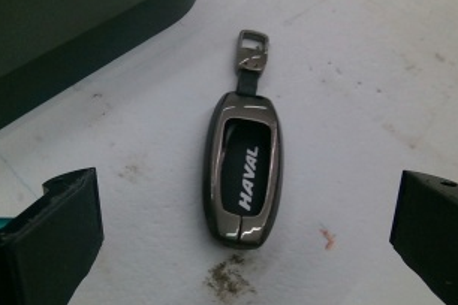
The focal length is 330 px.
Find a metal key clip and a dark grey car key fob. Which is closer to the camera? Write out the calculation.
Metal key clip: at (250, 57), depth ≈ 21.3 cm
Dark grey car key fob: at (243, 147), depth ≈ 17.6 cm
Compare the depths: 17.6 < 21.3
Closer: dark grey car key fob
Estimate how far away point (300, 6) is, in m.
0.261
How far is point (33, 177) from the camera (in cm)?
16.4
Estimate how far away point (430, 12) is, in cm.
28.3
